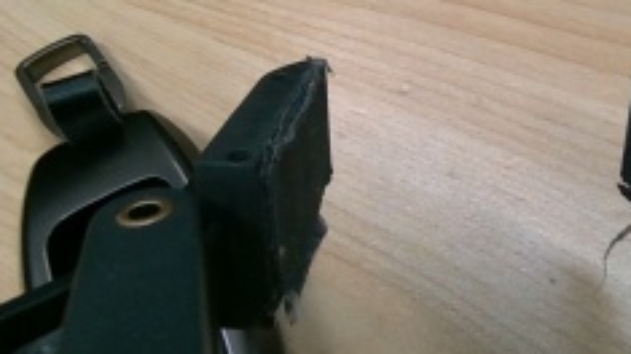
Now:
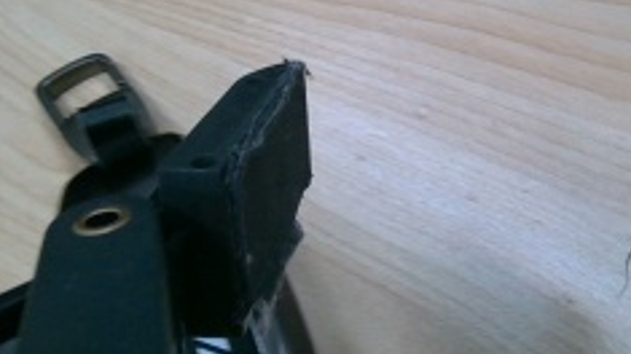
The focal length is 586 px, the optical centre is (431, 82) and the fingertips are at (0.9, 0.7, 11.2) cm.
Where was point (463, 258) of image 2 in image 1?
[442, 237]
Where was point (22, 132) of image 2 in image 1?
[2, 113]
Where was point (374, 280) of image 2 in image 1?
[349, 258]
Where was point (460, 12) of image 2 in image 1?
out of view
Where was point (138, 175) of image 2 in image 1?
[107, 152]
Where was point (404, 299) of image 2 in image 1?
[379, 278]
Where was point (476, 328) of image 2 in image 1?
[454, 308]
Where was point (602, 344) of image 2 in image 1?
[585, 325]
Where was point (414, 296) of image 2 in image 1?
[390, 275]
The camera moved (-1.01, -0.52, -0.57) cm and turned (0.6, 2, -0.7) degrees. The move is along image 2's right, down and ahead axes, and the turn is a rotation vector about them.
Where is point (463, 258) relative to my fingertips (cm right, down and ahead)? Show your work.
In image 1: (442, 237)
Lens distortion: small
Corrected for the turn = (442, 237) rotated by (-0.6, -2, 0.7) degrees = (420, 244)
Parallax in x = 420 - 463 = -43 px
Pixels from centre = 420 - 431 = -11 px
Depth = (focal length · move right - pixels from centre · move ahead) / parallax = (586 · (-1.01) - (-11) · (-0.57)) / (-43) = (-591.86 - 6.27) / (-43) = -598.13 / (-43) = 13.9 cm
Right of the camera = (x - centre x) · depth / focal length = (463 - 431) · 13.9 / 586 = 0.8 cm
Down from the camera = (y - centre y) · depth / focal length = (258 - 82) · 13.9 / 586 = 4.2 cm
From the fingertips = (right, down, depth) - fingertips = (0.8, 4.2, 13.9) - (0.9, 0.7, 11.2) = (-0.1, 3.5, 2.7) cm
Between the fingers? no
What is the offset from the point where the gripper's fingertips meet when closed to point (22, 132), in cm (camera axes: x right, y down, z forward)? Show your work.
In image 1: (2, 113)
Lens distortion: small
Corrected for the turn = (2, 113) rotated by (-0.6, -2, 0.7) degrees = (-31, 115)
Parallax in x = -31 - 22 = -53 px
Pixels from centre = -31 - 431 = -462 px
Depth = (focal length · move right - pixels from centre · move ahead) / parallax = (586 · (-1.01) - (-462) · (-0.57)) / (-53) = (-591.86 - 263.34) / (-53) = -855.2 / (-53) = 16.1 cm
Right of the camera = (x - centre x) · depth / focal length = (22 - 431) · 16.1 / 586 = -11.2 cm
Down from the camera = (y - centre y) · depth / focal length = (132 - 82) · 16.1 / 586 = 1.4 cm
From the fingertips = (right, down, depth) - fingertips = (-11.2, 1.4, 16.1) - (0.9, 0.7, 11.2) = (-12.1, 0.7, 4.9) cm
Between the fingers? no
